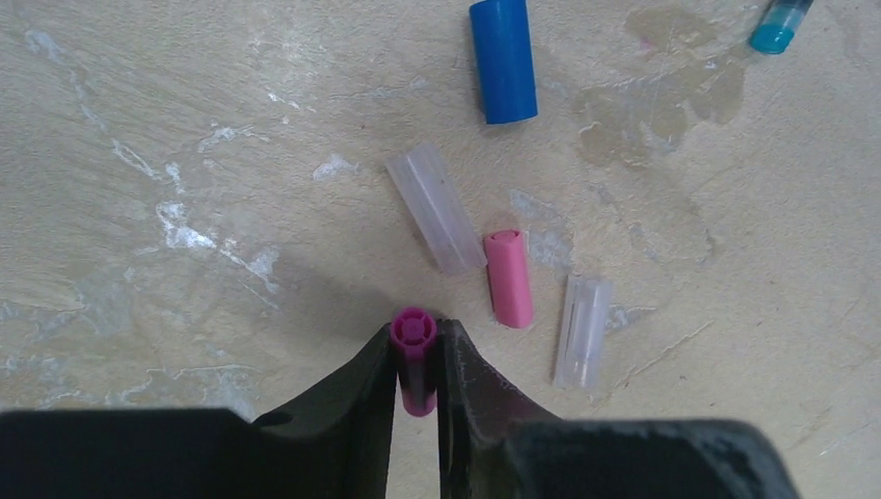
Would the pink cap seen at <508, 278> make it through a 2.9 cm-wide passage?
Yes
How far is it from the magenta pen cap seen at <417, 359> over to the blue cap seen at <503, 59> (centimetres)? A rough figure will do. Leave out the unit.
8
What distance is the magenta pen cap seen at <417, 359> from the camera at (centimetres)? A rough figure will do. Leave out the unit.
12
Let me know the length of the pink cap seen at <508, 278>. Report lengths in centimetres. A rough figure will do. Leave out the unit.
3
